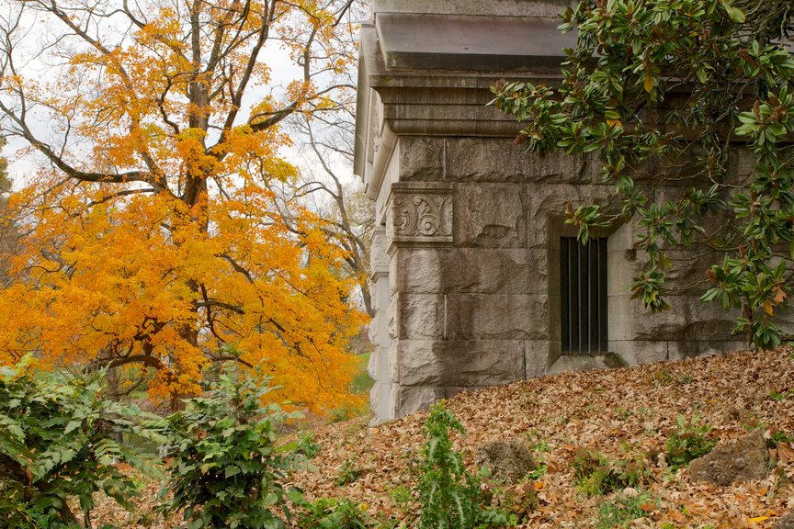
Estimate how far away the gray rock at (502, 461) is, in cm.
477.7
